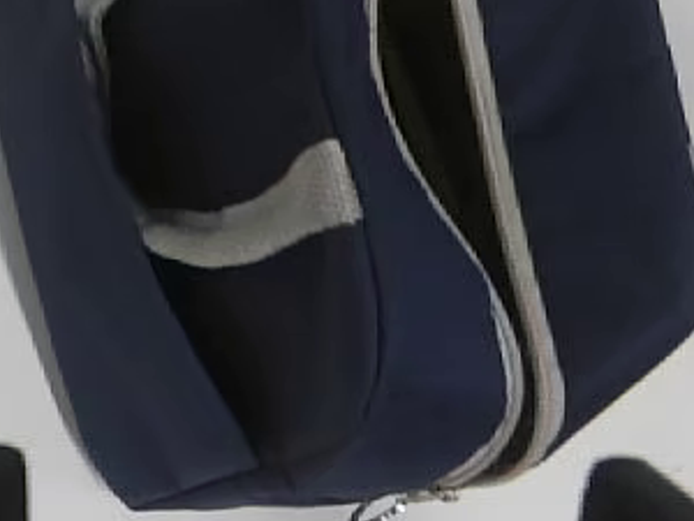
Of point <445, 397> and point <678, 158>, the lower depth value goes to point <445, 397>.
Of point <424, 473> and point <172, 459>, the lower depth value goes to point <424, 473>.
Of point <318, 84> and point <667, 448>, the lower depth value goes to point <318, 84>.
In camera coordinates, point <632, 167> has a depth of 32.1 cm.
